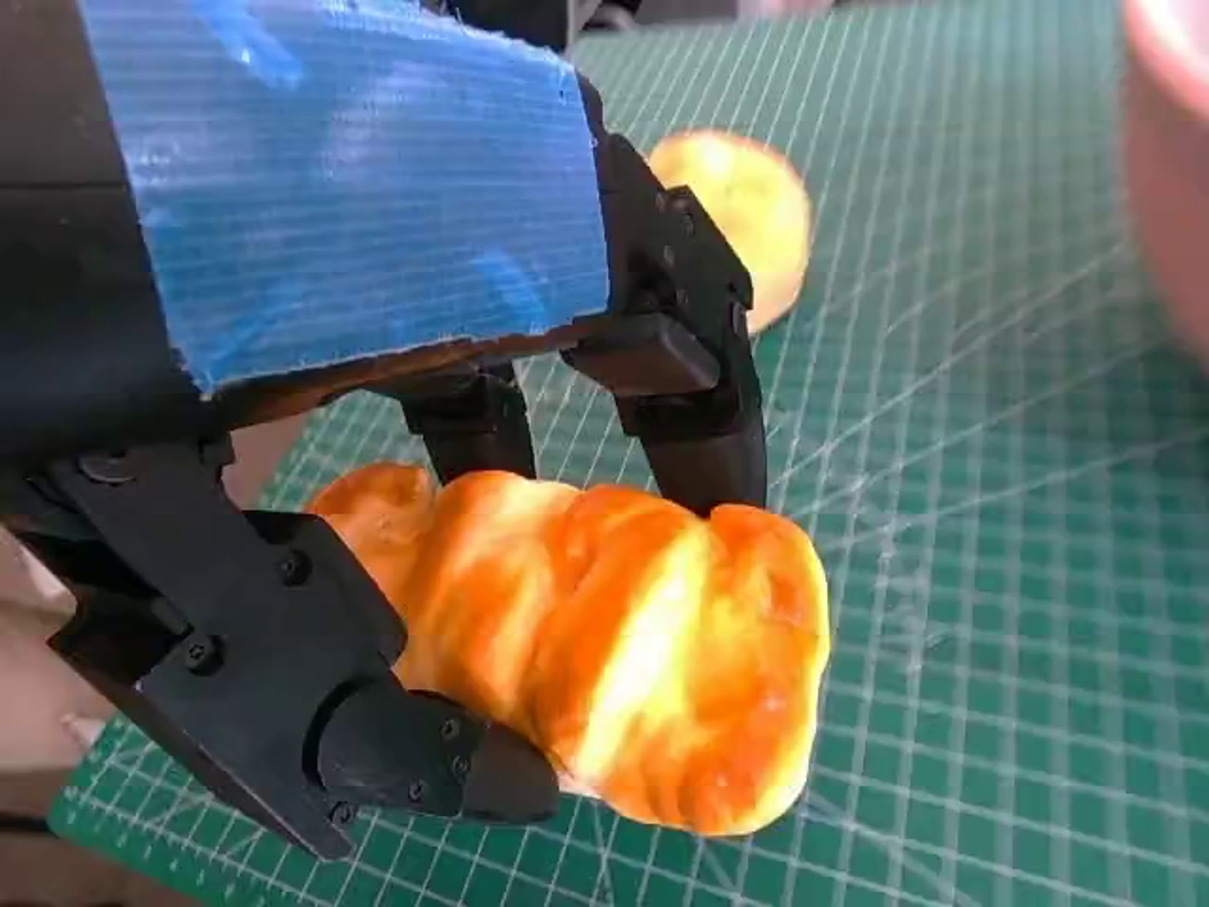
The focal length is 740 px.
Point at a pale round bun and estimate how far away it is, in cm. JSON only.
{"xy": [752, 193], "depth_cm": 22.1}
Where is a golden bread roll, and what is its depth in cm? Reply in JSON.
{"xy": [690, 718], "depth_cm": 11.7}
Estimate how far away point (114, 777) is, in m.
0.200
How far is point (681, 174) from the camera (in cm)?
22.5
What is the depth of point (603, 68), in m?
0.390
